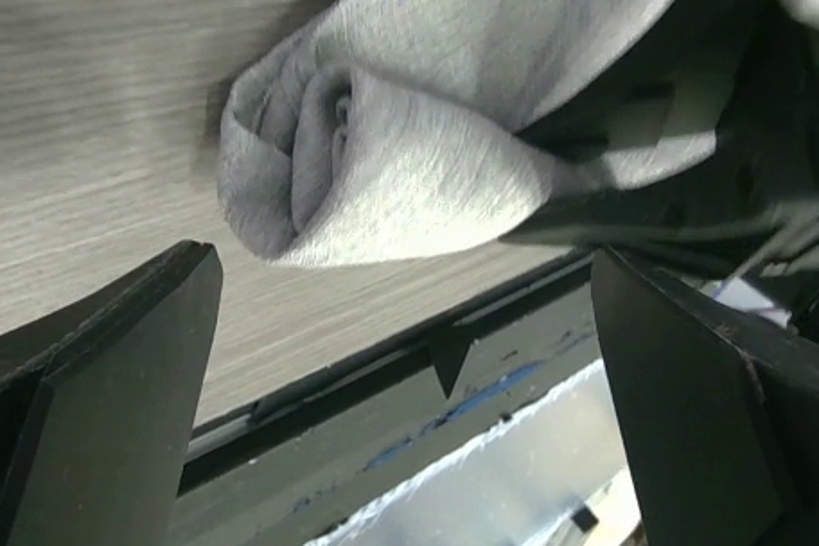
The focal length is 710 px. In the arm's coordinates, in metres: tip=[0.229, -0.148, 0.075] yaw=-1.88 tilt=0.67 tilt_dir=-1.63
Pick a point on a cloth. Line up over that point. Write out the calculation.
Cloth: pixel (372, 148)
Going straight down, the gripper lands at: (265, 117)
Error right in the picture ≈ 0.015 m
Error up in the picture ≈ 0.000 m
Picture right, in the arm's axes = (cos(yaw), sin(yaw)) = (cos(-1.88), sin(-1.88)) = (-0.304, -0.953)
Picture up, in the arm's axes = (-sin(yaw), cos(yaw)) = (0.953, -0.304)
Move = error right · picture right + error up · picture up = 0.015 · (-0.304, -0.953) + 0.000 · (0.953, -0.304) = (-0.005, -0.014) m
Goal = tip + move = (0.229, -0.148) + (-0.005, -0.014) = (0.224, -0.162) m
Length of the move = √((-0.005)² + (-0.014)²) = 0.015 m
Already lined up (within 0.02 m)? 0.015 < 0.02, so yes
